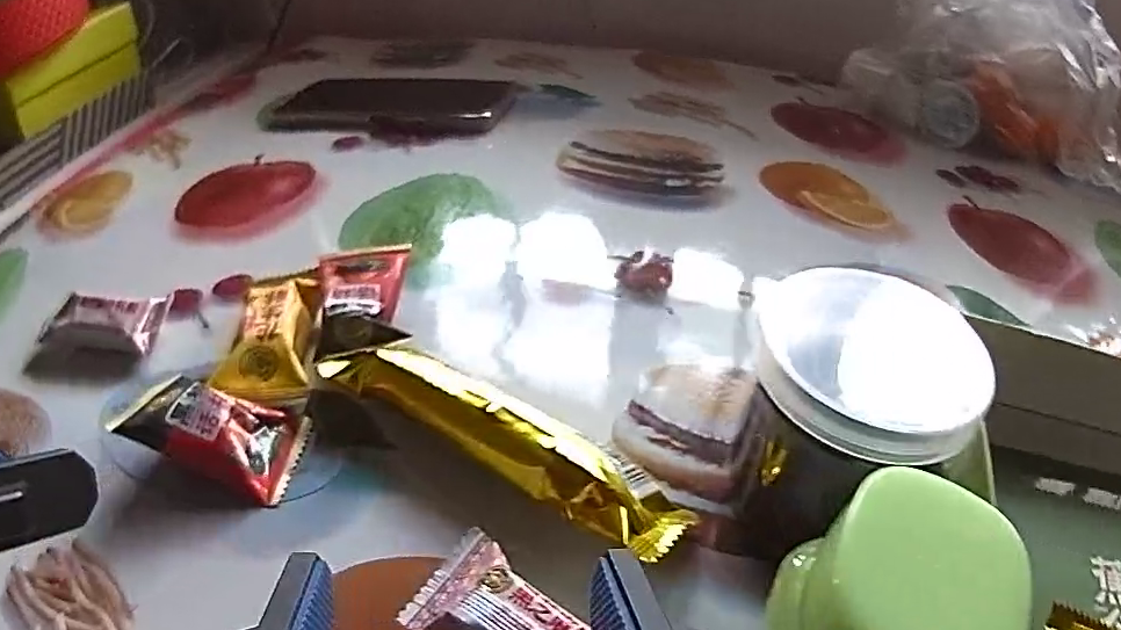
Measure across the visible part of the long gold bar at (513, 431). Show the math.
Physical span: about 2.2 cm
Edge pixels: (492, 469), (528, 404)
Apparent span = sqrt((528 - 492)^2 + (469 - 404)^2) = 74 px
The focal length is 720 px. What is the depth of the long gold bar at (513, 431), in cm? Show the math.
Distance = focal length * physical span / apparent span = 720 * 2.2 / 74 = 21.4 cm
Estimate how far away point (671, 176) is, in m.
0.36
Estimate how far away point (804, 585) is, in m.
0.13
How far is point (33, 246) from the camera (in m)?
0.37
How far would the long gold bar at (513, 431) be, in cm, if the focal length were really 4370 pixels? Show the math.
Distance = focal length * physical span / apparent span = 4370 * 2.2 / 74 = 129.9 cm
